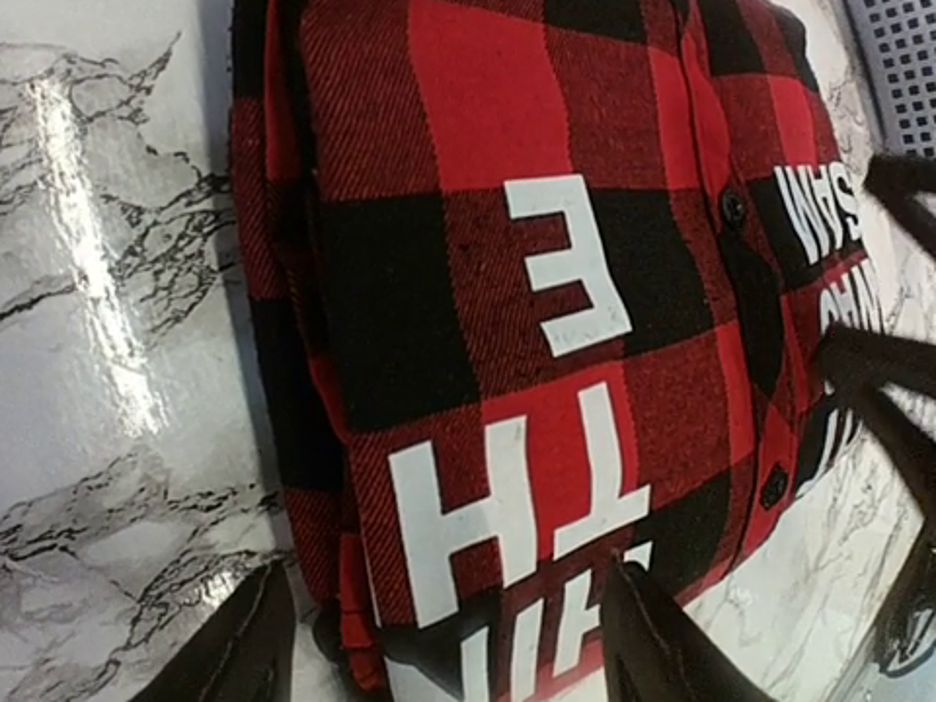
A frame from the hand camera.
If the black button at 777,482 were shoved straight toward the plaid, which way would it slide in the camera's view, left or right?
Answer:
Left.
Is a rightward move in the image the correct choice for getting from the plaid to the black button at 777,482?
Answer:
Yes.
